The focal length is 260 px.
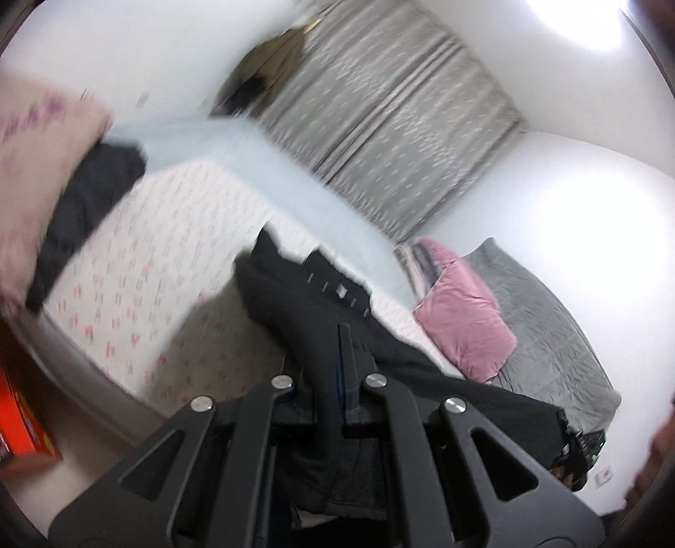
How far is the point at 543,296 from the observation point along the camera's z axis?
1.209m

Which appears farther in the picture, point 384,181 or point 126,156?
point 384,181

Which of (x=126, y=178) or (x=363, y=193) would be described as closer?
(x=126, y=178)

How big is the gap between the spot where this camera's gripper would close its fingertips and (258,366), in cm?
30.9

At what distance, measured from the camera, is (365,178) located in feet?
8.642

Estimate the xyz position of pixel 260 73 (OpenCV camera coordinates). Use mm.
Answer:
(-585, -1705, 1757)

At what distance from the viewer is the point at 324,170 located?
2.561 metres

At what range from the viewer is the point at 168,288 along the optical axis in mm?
363

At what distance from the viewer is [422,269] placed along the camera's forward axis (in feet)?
4.993

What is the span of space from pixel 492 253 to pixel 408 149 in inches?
54.93

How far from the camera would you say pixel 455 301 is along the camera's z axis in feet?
3.505

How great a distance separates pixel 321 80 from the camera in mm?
2110

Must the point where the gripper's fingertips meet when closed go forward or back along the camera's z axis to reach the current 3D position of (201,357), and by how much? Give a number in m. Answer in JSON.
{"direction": "forward", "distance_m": 0.195}

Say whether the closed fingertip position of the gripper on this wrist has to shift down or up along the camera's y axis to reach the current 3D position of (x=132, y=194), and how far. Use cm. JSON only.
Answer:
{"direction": "up", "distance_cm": 18.7}

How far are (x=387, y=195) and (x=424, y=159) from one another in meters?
0.595

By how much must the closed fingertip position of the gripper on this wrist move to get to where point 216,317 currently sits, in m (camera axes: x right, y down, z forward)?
(-0.185, 0.050, 0.268)

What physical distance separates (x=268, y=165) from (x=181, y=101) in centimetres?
126.0

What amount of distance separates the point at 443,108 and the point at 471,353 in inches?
98.01

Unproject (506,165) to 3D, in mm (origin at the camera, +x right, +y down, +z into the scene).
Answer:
(2107, -1198, 2347)

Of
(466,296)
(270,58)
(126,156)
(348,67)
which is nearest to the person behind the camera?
(126,156)

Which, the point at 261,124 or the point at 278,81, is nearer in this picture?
the point at 278,81

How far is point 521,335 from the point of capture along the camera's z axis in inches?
46.85

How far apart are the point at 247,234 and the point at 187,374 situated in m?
0.420

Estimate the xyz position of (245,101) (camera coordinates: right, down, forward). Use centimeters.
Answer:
(-78.7, -159.1, 204.3)

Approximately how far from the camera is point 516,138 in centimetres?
225.0

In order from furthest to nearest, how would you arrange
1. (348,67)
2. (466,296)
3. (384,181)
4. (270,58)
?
(384,181)
(348,67)
(270,58)
(466,296)

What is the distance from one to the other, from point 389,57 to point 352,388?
115.58 inches
